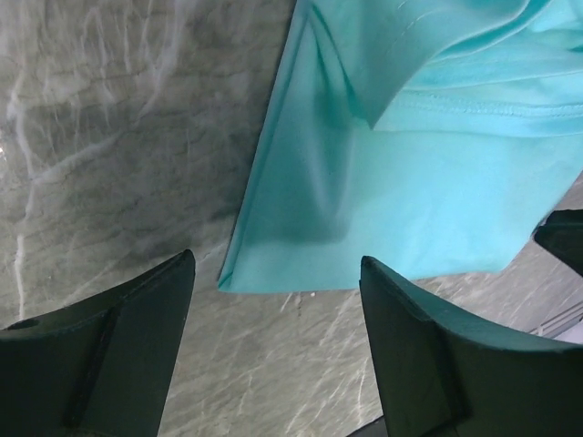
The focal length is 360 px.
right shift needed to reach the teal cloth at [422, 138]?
yep
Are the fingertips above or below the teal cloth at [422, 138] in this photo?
below
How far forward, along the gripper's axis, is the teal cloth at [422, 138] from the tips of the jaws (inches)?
2.5 inches
